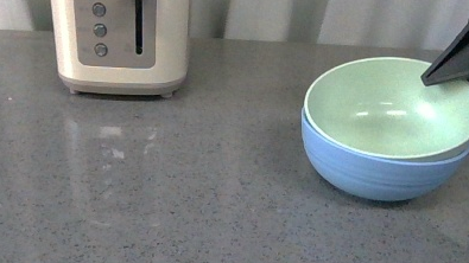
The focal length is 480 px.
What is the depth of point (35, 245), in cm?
33.3
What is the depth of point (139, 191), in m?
0.396
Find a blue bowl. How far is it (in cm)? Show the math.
Position in the image: (368, 177)
Edges: (305, 148), (448, 178)
Span in pixels = √((448 - 305)² + (178 - 148)²) = 146 px
Real span ≈ 10.9 cm
Distance from the camera = focal length · real span / span in pixels = 480 · 10.9 / 146 = 35.8 cm
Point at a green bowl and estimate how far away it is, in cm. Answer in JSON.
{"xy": [371, 106], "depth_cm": 43.9}
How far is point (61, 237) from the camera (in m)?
0.343
